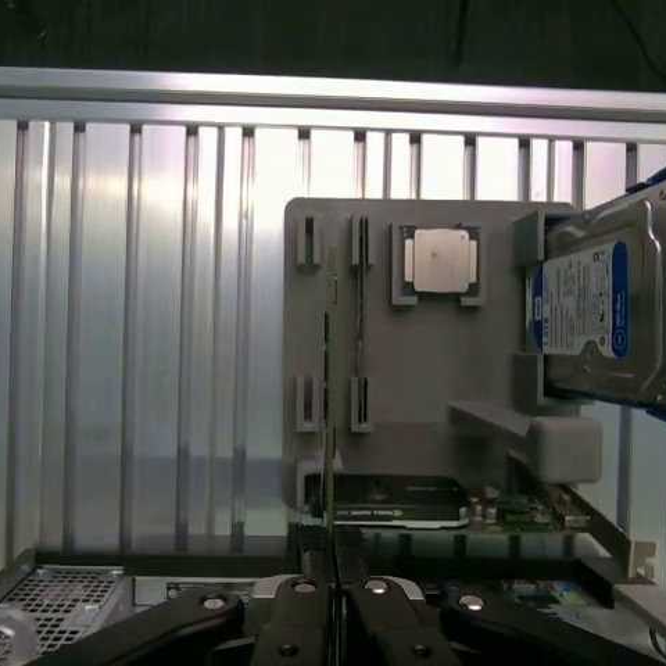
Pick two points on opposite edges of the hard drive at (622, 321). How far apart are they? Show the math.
Real size ≈ 10.3 cm
Endpoints: (622, 197), (622, 403)
Size in pixels = 403 - 197 = 206 px
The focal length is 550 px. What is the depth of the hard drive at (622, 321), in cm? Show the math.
Distance from the camera = focal length * real size / size in pixels = 550 * 10.3 / 206 = 27.5 cm
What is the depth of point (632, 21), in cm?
129.3
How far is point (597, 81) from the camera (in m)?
1.28
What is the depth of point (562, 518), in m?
0.31
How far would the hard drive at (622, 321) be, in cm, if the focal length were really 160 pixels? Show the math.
Distance from the camera = focal length * real size / size in pixels = 160 * 10.3 / 206 = 8.0 cm
